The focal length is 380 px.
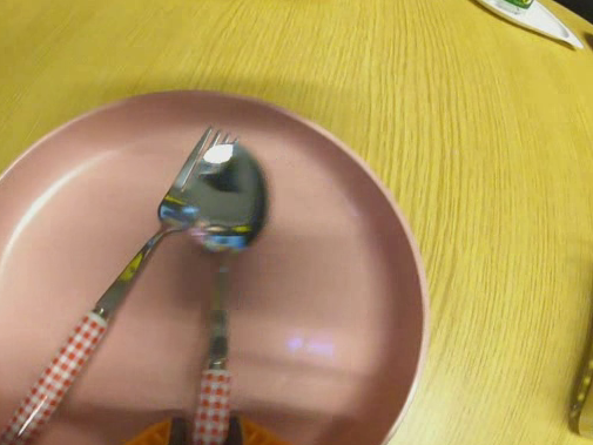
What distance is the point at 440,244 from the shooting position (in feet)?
0.582

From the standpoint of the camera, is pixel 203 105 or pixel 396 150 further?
pixel 396 150

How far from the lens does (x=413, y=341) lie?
0.137m

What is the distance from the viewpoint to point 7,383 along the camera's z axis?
122 mm

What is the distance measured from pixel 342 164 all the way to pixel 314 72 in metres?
0.091

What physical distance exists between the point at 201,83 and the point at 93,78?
0.241 ft

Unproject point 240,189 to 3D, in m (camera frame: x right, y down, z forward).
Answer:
(-0.025, -0.017, 0.171)

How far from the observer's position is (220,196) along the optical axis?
168 millimetres

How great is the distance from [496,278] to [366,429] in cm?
10.3

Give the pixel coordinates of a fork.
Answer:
[107,304]

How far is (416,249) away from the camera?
0.148 meters

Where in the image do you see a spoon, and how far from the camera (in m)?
(218, 310), 0.151 m

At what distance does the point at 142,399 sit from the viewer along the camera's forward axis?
0.133 m

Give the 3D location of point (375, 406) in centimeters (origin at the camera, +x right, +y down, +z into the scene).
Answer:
(3.5, 8.0, 13.3)

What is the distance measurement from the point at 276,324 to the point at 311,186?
71mm

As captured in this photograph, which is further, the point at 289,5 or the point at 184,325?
the point at 289,5

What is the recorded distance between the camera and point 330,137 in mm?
163

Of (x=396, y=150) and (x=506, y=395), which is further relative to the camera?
(x=396, y=150)

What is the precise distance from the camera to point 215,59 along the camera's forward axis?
21.7 centimetres

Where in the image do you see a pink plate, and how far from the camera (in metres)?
(342,310), 0.154 metres
